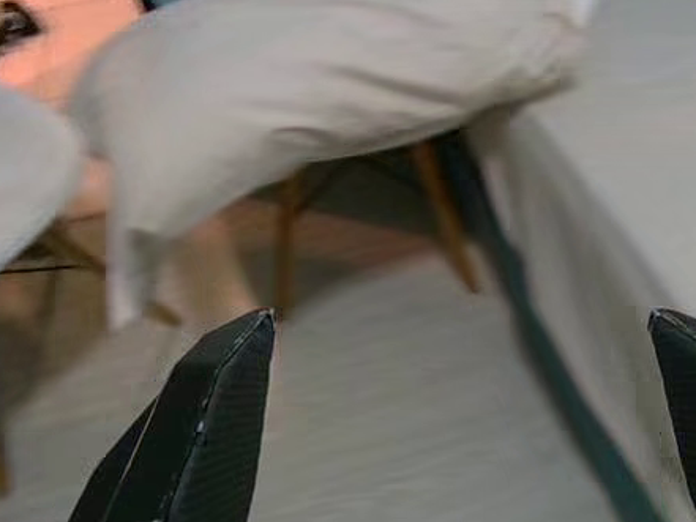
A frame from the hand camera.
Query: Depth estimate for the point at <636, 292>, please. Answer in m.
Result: around 0.606 m
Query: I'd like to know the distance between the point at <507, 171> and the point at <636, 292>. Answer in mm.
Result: around 280 mm
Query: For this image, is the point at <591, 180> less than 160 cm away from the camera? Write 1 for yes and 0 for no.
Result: 1
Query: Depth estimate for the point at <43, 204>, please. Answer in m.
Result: around 0.831 m
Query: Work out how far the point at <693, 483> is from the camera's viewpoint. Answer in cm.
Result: around 9.4 cm
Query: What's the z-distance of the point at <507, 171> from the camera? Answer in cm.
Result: around 83.1 cm
